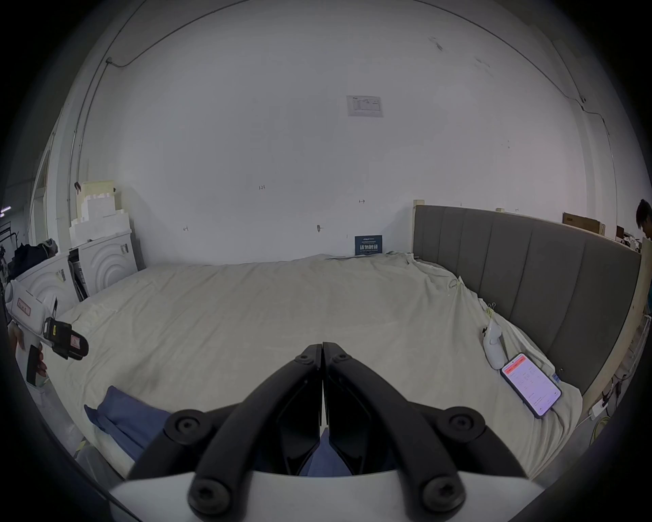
Compute the norm of the vector from the spot at pixel column 297, row 186 to the spot at pixel column 412, row 103. Give it in centimeters. Leave out the unit. Answer: 98.1
camera to the spot at pixel column 412, row 103 distance pls
Give it in centimeters. Leave out the unit. Answer: 92.5
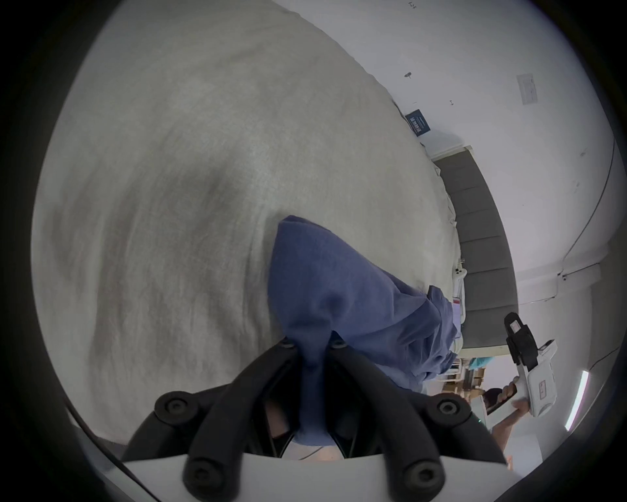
Compute the norm of the vector from the spot at pixel column 260, row 92 to the spot at pixel column 425, row 168. Give it in centimeters. Leave out the unit. Answer: 67.0
camera to the spot at pixel column 425, row 168 distance pls
Give it in centimeters. Leave out the unit. Answer: 56.9
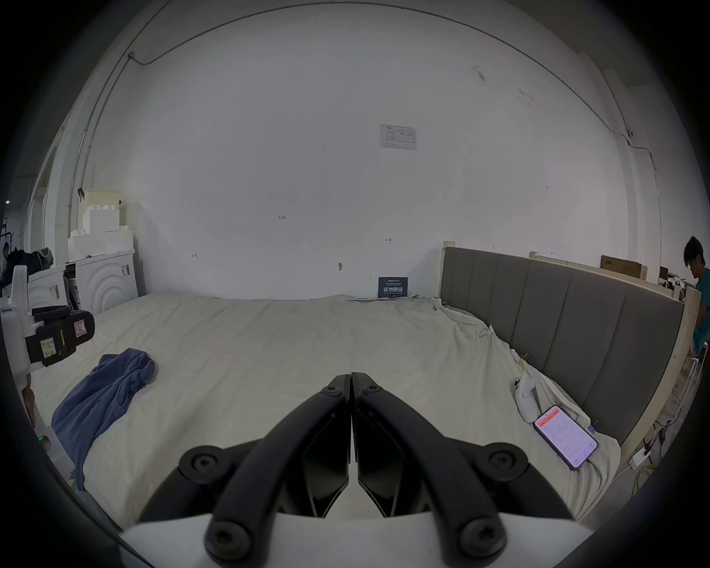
Compute the norm of the vector from the spot at pixel column 522, row 186 to the spot at pixel column 468, row 199. Give it in centimeters. Leave out the unit. Answer: 56.2
camera to the spot at pixel column 218, row 197 distance pls
Give it in centimeters. Leave out the unit. Answer: 105.4
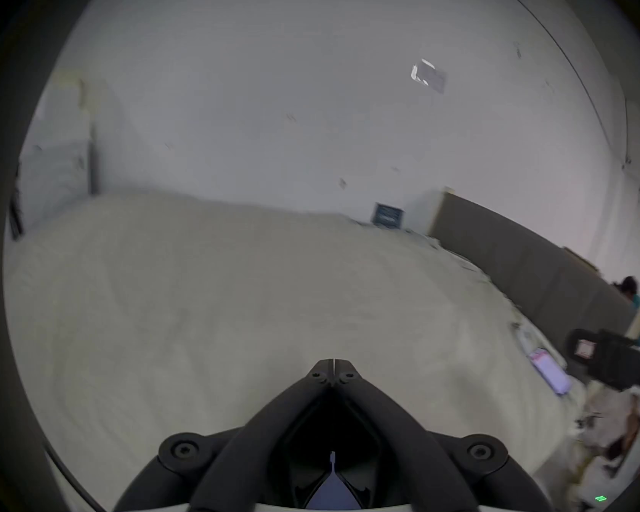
Compute the norm of the vector from the spot at pixel column 408, row 155 to the spot at pixel column 452, row 224. Give it in centimeters. Leave out the unit. Answer: 45.5
camera to the spot at pixel column 478, row 201 distance pls
Give it in centimeters. Leave out the unit. Answer: 122.2
